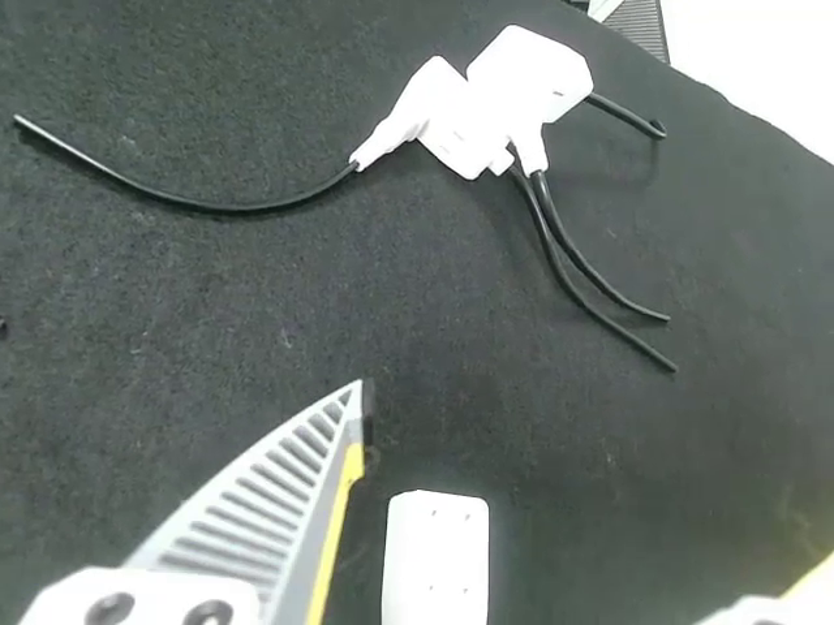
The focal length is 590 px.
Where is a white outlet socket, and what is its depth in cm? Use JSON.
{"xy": [437, 564], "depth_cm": 18.4}
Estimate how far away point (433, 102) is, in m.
0.258
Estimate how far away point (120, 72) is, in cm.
22.0
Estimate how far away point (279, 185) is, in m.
0.231
